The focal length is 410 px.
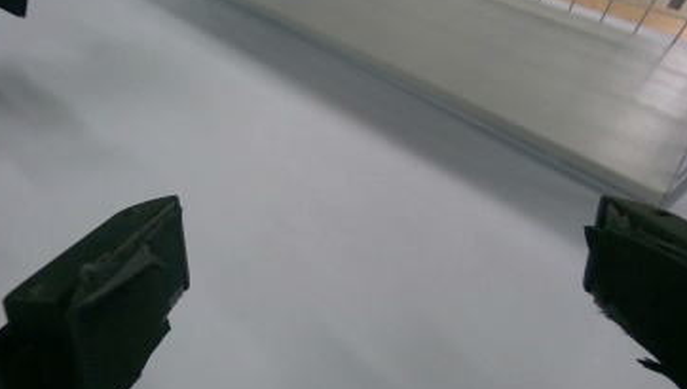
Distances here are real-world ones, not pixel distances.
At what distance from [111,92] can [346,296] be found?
0.219 m

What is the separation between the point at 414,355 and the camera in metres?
0.175

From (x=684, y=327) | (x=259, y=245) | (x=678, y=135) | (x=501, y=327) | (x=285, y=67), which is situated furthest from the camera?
(x=285, y=67)

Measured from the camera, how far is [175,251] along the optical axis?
0.265 ft

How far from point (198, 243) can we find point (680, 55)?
346 mm

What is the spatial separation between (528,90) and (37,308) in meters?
0.274

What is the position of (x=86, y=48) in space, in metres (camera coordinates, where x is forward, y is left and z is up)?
(0.316, 0.198, 0.113)

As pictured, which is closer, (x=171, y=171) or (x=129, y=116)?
(x=171, y=171)

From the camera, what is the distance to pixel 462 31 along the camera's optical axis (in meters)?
0.306

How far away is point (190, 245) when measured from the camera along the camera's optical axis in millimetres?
208

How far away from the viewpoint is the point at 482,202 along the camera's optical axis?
0.738 ft

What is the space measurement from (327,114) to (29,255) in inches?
7.01

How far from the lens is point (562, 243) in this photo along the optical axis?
0.683 feet

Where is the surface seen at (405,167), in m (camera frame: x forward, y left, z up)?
(0.241, -0.036, 0.016)

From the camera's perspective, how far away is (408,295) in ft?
0.630

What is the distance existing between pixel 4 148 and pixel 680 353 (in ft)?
1.051

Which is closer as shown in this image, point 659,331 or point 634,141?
point 659,331

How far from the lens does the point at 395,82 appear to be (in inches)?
11.16

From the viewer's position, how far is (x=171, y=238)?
0.261 feet

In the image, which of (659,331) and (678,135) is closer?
(659,331)

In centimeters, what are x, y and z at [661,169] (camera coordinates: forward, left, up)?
(21.9, -17.2, 1.3)

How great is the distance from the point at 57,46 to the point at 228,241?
0.240 m

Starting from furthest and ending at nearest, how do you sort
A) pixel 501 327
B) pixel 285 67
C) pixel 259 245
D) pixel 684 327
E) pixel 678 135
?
pixel 285 67, pixel 678 135, pixel 259 245, pixel 501 327, pixel 684 327
